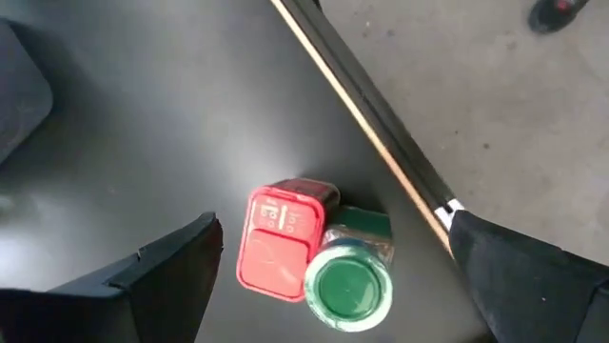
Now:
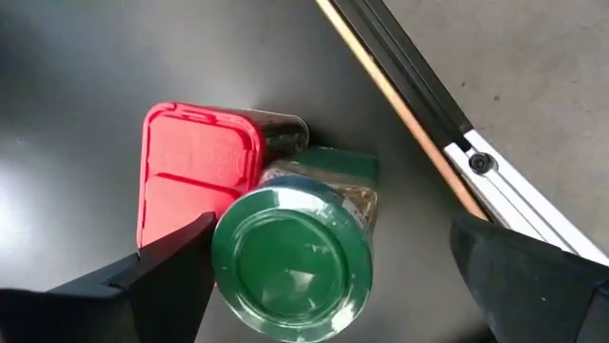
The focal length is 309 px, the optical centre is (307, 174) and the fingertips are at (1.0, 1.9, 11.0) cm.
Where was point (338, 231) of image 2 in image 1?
[375, 268]
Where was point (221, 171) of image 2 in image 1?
[300, 230]
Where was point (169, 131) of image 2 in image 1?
[266, 205]
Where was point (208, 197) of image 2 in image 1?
[292, 246]
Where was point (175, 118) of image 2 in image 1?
[271, 197]
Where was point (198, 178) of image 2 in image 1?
[284, 234]
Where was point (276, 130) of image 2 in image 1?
[326, 199]
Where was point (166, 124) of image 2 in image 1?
[264, 200]
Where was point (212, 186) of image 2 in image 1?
[294, 239]
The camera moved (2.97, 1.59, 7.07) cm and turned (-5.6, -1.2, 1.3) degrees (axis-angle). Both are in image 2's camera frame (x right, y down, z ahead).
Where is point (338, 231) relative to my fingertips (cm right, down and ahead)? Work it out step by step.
Same point in image 1: (375, 268)
Lens distortion: small
Without the rotation = (375, 268) rotated by (5.6, 1.2, -1.3) degrees = (382, 235)
Parallax in x = 382 - 338 = 44 px
Pixels from centre = 382 - 307 = 75 px
Depth = (focal length · move right - pixels from centre · move ahead) / parallax = (309 · 2.97 - 75 · 7.07) / 44 = (917.73 - 530.25) / 44 = 387.48 / 44 = 8.8 cm
Right of the camera = (x - centre x) · depth / focal length = (338 - 307) · 8.8 / 309 = 0.9 cm
Down from the camera = (y - centre y) · depth / focal length = (231 - 174) · 8.8 / 309 = 1.6 cm
Offset = (right, down, depth) - fingertips = (0.9, 1.6, 8.8) - (1.0, 1.9, 11.0) = (-0.1, -0.3, -2.2) cm
Between the fingers? maybe
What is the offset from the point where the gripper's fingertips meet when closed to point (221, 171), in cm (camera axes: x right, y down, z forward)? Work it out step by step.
Same point in image 1: (300, 230)
Lens distortion: small
Without the rotation = (300, 230) rotated by (5.6, 1.2, -1.3) degrees = (307, 199)
Parallax in x = 307 - 221 = 86 px
Pixels from centre = 307 - 307 = 0 px
Depth = (focal length · move right - pixels from centre · move ahead) / parallax = (309 · 2.97 - 0 · 7.07) / 86 = (917.73 - 0) / 86 = 917.73 / 86 = 10.7 cm
Right of the camera = (x - centre x) · depth / focal length = (221 - 307) · 10.7 / 309 = -3.0 cm
Down from the camera = (y - centre y) · depth / focal length = (171 - 174) · 10.7 / 309 = -0.1 cm
Offset = (right, down, depth) - fingertips = (-3.0, -0.1, 10.7) - (1.0, 1.9, 11.0) = (-4.0, -2.0, -0.3) cm
Between the fingers? no
